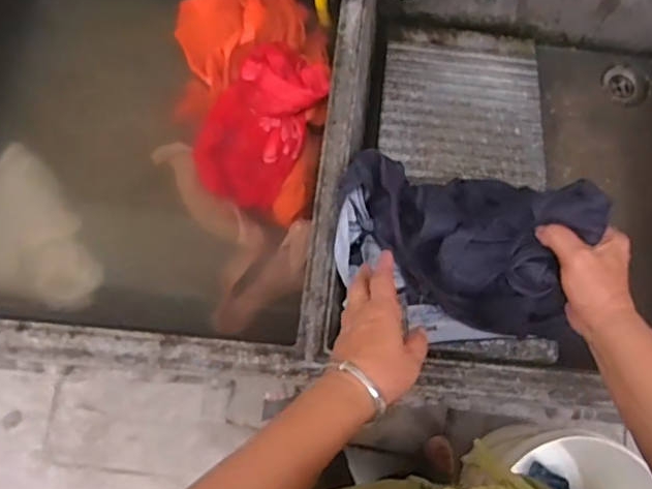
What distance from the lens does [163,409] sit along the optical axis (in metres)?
1.318

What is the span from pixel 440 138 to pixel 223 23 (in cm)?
32.1

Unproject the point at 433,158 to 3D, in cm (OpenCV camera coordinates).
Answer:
(13.7, -10.8, 73.1)

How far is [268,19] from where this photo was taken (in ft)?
2.561

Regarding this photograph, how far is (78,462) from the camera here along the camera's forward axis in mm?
1328

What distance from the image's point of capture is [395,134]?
2.457ft

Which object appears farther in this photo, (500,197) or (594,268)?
(500,197)

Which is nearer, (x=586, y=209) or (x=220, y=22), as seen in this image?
(x=586, y=209)

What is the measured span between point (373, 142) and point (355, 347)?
0.366 m

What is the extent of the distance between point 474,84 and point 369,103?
0.491 ft

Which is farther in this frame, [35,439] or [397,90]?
[35,439]

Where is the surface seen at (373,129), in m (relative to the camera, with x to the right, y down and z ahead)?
(0.065, -0.153, 0.777)

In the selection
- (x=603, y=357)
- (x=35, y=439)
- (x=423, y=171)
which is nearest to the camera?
(x=603, y=357)

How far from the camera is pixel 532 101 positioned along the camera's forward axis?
0.778 meters

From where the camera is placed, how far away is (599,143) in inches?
32.10

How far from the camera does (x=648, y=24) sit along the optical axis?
772mm

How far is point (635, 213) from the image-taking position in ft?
2.637

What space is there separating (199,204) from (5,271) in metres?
0.227

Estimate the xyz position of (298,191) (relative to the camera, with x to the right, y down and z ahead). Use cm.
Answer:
(-3.1, -6.5, 72.2)

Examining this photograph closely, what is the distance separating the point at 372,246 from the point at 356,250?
0.036 m

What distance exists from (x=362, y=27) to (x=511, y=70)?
0.252 metres

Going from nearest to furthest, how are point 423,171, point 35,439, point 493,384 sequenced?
1. point 493,384
2. point 423,171
3. point 35,439

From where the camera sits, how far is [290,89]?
0.719m
